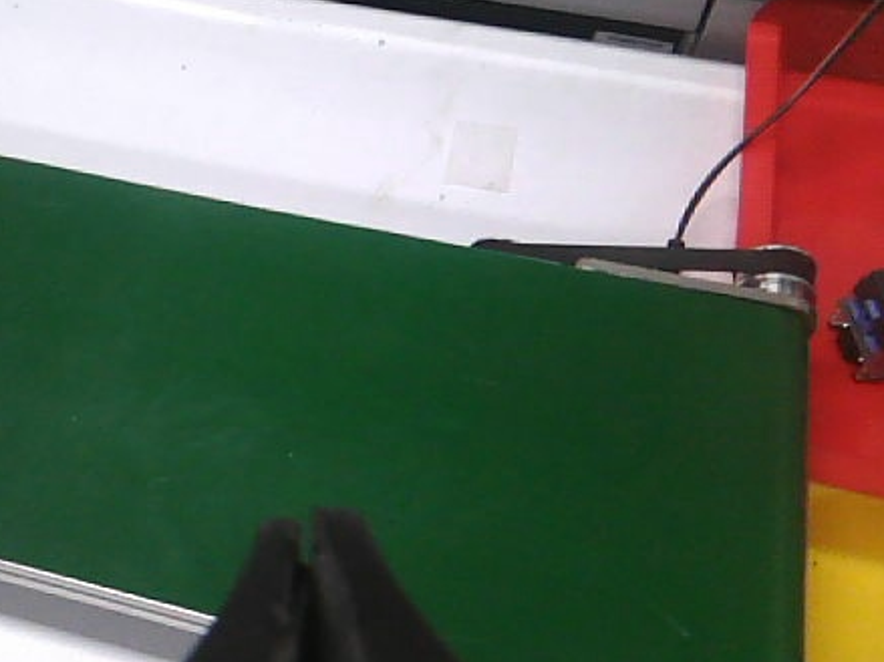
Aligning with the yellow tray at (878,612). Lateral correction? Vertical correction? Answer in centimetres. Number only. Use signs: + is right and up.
[19.5, -14.5]
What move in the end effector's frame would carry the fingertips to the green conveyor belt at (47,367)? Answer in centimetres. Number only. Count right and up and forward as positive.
[-9.0, -6.0, 20.7]
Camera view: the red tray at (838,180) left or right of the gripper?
right
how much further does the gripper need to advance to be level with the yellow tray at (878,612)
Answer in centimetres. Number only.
19.3
